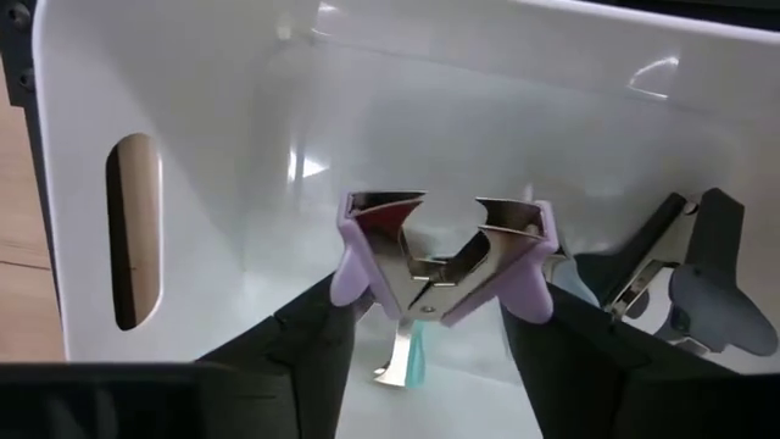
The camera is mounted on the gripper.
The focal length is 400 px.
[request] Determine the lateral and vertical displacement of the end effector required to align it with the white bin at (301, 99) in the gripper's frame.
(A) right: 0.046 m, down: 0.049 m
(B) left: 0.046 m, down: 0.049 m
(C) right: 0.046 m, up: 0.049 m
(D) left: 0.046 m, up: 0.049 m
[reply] (D)
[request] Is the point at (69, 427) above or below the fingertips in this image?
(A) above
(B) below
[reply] (B)
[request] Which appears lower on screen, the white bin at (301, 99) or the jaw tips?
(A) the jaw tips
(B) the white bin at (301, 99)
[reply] (A)
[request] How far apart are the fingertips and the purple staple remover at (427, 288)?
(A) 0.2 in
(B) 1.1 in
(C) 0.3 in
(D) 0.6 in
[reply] (B)
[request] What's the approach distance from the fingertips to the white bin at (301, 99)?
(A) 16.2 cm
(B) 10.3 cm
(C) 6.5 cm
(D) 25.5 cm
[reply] (C)
